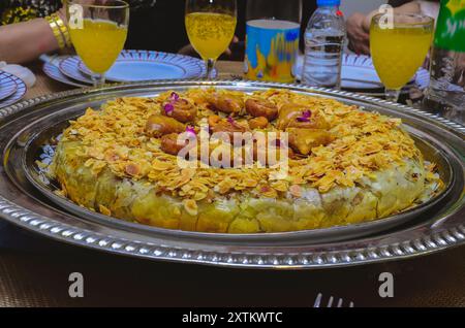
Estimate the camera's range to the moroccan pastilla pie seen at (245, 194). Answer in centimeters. 88
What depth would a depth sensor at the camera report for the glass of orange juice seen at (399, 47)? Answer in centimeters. 121
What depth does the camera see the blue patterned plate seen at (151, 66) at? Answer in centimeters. 141
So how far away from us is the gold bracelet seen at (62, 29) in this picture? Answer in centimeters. 148
